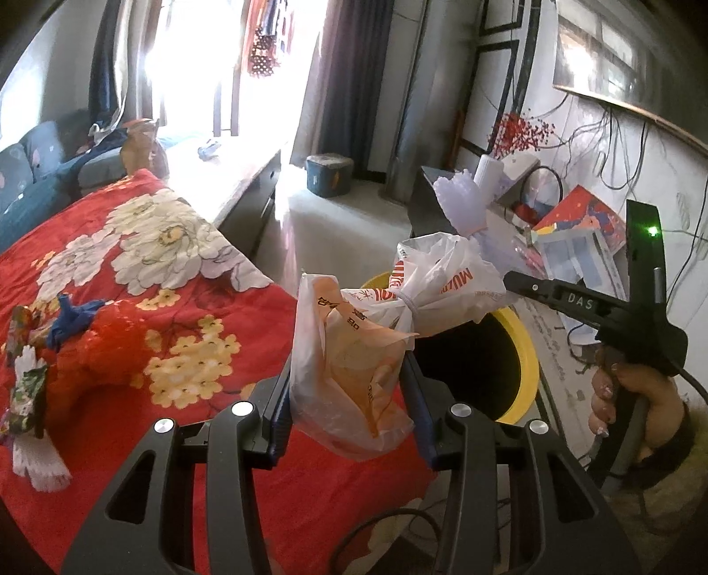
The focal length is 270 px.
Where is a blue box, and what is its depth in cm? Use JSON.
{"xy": [330, 173], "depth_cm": 167.7}
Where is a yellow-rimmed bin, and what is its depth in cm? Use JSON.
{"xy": [527, 350], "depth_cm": 32.1}
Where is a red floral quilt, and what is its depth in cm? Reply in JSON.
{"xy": [155, 266], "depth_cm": 24.7}
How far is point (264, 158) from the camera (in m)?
1.077
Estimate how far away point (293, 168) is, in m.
1.979
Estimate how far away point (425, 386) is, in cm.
8.8
